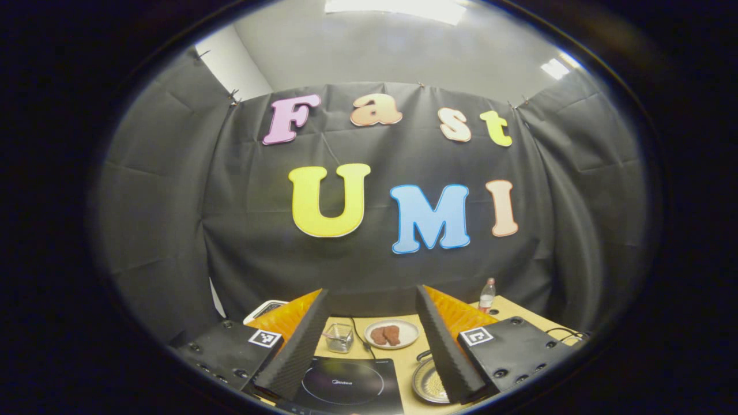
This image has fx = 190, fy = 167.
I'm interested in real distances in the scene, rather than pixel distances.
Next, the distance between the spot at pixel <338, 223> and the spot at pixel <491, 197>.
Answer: 80.7 centimeters
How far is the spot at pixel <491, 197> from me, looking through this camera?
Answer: 83.6 centimeters
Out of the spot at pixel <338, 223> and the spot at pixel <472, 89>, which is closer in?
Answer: the spot at pixel <338, 223>
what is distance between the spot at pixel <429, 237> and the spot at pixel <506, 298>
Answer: 72.4 centimeters
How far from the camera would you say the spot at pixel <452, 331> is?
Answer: 7.2 centimeters
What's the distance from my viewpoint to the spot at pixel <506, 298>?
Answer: 75.5 centimeters
